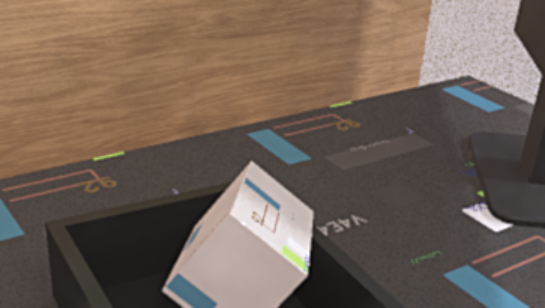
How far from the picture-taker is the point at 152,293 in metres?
0.650

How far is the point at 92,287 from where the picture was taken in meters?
0.537

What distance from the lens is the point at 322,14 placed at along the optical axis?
1.130 meters

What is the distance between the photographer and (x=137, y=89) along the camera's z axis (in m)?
1.003

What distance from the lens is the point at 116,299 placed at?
639 mm
